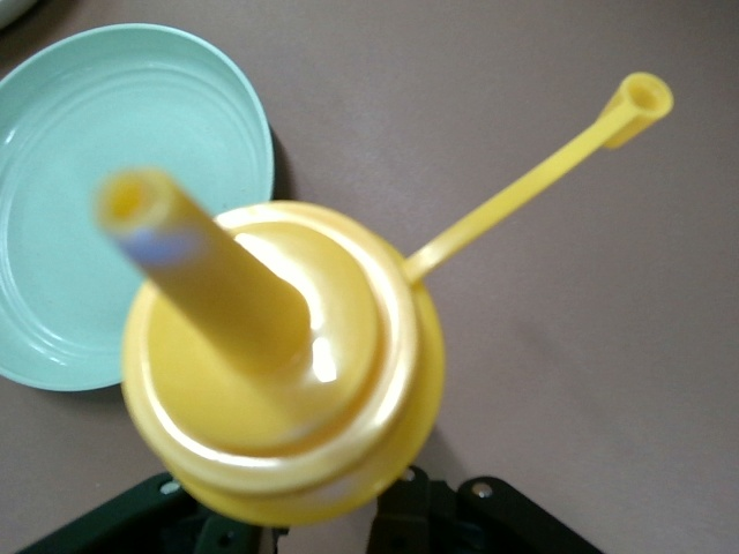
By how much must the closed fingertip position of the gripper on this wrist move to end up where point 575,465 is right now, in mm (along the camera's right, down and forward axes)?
(98, 21, 27)

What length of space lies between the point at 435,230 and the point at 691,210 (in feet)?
0.38

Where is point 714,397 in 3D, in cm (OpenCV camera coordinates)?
(14.4, 5.0, 18.7)

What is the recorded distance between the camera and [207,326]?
0.07 m

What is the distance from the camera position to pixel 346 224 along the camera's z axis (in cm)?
8.9

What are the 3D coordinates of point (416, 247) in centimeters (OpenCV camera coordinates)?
(2.1, -1.5, 22.1)

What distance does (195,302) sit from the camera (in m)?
0.06

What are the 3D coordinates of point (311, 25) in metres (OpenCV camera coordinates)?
(-0.036, -0.147, 0.258)

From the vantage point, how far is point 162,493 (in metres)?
0.11

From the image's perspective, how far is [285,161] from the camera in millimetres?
242

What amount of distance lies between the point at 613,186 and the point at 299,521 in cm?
20.3

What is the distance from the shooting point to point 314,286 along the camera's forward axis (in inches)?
3.18

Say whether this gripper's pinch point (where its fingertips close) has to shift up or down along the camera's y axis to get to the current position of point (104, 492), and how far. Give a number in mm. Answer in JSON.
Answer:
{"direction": "down", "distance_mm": 48}

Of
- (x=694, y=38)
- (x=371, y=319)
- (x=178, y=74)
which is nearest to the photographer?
(x=371, y=319)

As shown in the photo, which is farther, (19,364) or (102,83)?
(102,83)

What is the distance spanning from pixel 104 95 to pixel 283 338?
10.49 inches

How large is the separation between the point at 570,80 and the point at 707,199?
86mm

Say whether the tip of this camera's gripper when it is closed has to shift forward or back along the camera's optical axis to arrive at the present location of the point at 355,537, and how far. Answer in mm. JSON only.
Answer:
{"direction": "forward", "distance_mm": 36}

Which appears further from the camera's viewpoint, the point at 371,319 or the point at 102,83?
the point at 102,83

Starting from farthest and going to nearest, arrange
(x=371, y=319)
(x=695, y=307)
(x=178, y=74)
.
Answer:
(x=178, y=74)
(x=695, y=307)
(x=371, y=319)

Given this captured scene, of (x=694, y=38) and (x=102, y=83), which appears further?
(x=102, y=83)

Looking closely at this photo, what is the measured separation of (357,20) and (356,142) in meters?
0.08

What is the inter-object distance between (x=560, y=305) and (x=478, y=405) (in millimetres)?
59

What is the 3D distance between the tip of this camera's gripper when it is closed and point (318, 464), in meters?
0.10

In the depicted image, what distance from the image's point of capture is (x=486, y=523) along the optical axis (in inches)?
3.94

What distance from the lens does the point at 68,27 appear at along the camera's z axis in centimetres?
29.0

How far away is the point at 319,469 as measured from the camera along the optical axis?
0.07 m
